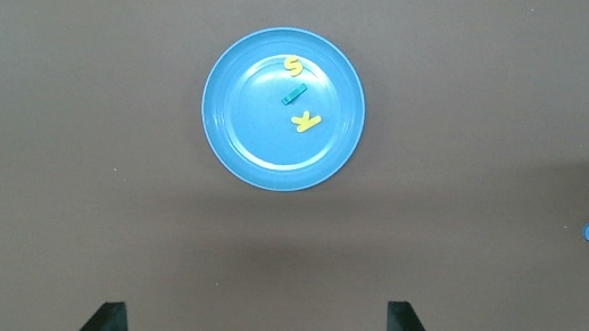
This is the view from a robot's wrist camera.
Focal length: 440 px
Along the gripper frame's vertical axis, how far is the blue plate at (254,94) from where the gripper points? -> 9.0 cm up
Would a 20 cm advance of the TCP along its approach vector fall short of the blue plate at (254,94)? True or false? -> true
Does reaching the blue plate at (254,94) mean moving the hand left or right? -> left
